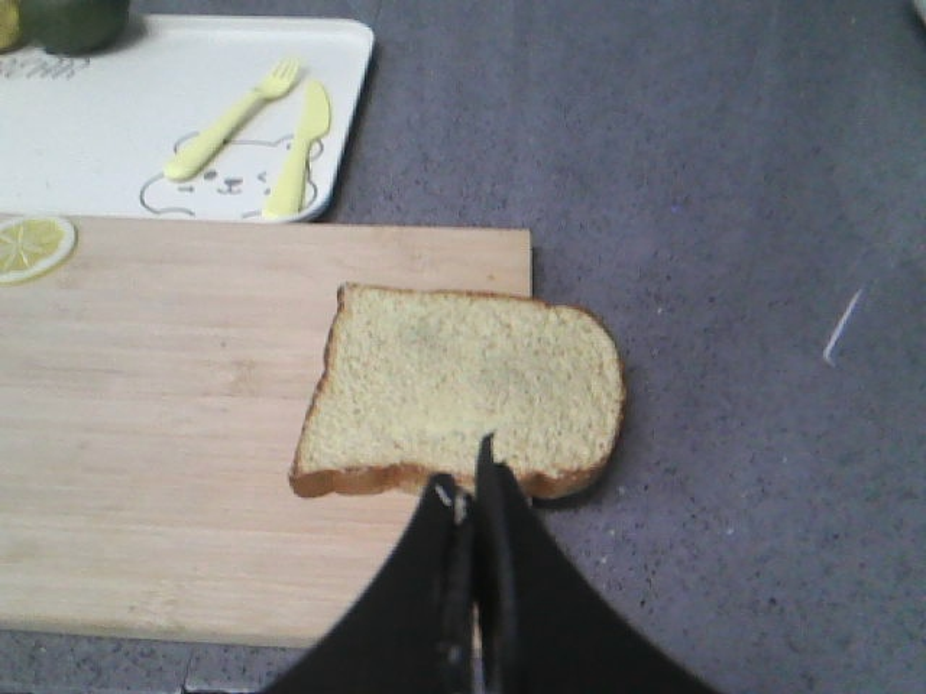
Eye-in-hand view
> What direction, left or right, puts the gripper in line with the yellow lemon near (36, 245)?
From what I can see, left.
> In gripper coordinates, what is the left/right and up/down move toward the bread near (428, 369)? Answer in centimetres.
In gripper coordinates, pointing the fingers straight at the bread near (428, 369) calls for a shift of 1.9 centimetres left and 6.4 centimetres down.
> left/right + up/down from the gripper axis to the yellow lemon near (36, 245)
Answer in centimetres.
It's 24.8 centimetres left and 2.8 centimetres down in the gripper's frame.
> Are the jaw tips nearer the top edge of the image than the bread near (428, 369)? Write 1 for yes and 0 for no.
0.
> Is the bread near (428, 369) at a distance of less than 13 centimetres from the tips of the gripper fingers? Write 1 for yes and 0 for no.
0
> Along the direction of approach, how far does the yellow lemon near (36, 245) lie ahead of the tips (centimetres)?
30.5 centimetres or so.
